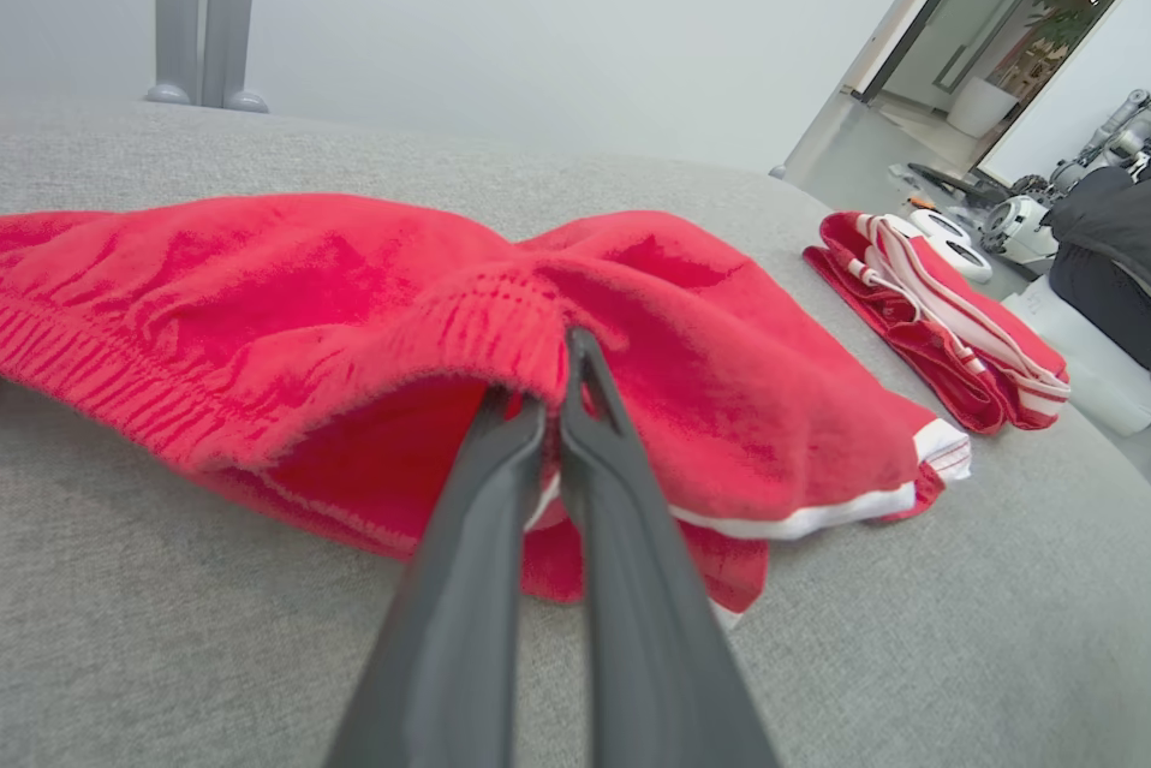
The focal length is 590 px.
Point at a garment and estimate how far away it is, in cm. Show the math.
Location: (994, 373)
Endpoints: (821, 222), (1050, 425)
Span in pixels = sqrt((1050 - 821)^2 + (425 - 222)^2) = 306 px
Real span ≈ 18.1 cm
Depth = focal length * real span / span in pixels = 590 * 18.1 / 306 = 34.9 cm
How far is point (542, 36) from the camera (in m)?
0.70
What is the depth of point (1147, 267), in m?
1.15
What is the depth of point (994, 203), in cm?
271.6
